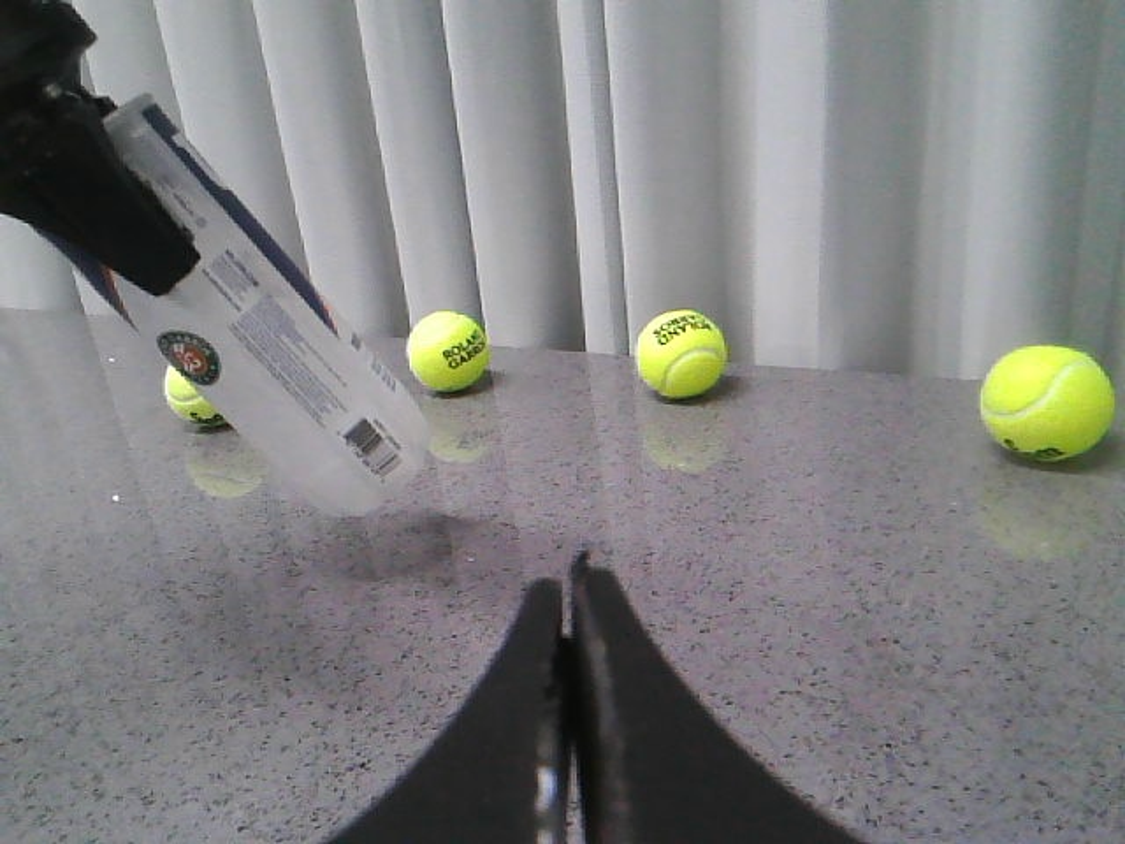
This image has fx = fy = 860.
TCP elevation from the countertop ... 0.17m
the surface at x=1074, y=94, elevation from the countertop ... 0.19m
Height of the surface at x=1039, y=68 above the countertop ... 0.21m
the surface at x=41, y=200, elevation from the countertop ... 0.22m
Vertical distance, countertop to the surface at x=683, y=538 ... 0.00m
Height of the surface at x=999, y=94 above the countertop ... 0.19m
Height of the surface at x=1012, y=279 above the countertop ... 0.07m
